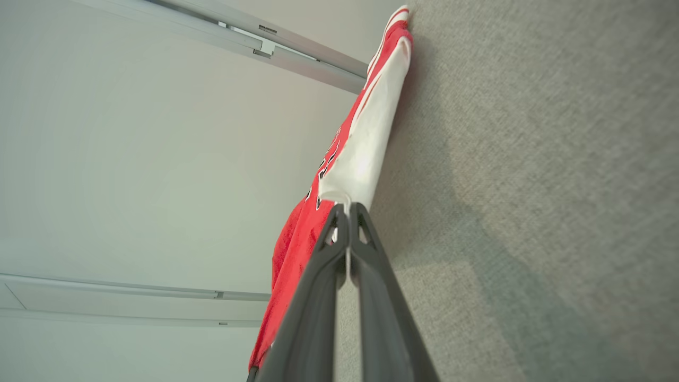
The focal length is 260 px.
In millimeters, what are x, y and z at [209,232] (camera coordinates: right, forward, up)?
(-406, 826, -134)

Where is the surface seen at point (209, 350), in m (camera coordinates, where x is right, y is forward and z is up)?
(-0.474, 0.950, -0.592)

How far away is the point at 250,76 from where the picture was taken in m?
0.545

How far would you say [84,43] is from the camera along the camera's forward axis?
0.464 metres

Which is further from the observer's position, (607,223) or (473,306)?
(473,306)

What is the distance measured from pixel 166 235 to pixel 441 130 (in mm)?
893

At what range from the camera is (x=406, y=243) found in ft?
0.501

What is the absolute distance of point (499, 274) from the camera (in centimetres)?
9.9

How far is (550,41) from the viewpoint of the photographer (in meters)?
0.096

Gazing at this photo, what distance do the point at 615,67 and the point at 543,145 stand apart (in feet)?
0.098

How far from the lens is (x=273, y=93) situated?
57.3 cm

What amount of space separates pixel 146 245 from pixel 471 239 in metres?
0.966

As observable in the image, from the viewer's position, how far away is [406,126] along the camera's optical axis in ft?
0.576

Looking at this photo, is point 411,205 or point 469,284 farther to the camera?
point 411,205

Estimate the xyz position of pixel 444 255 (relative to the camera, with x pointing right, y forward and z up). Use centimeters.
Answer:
(5.1, 12.5, -3.2)

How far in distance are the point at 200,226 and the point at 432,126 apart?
820mm

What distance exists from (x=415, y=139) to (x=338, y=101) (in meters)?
0.479

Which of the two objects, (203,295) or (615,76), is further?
(203,295)

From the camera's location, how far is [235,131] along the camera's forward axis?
2.028ft

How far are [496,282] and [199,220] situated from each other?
2.752ft

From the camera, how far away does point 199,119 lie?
588mm

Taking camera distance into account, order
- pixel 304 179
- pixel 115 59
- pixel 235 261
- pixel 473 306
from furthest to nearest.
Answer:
pixel 235 261 > pixel 304 179 > pixel 115 59 > pixel 473 306

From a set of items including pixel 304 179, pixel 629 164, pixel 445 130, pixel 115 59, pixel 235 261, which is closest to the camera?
pixel 629 164
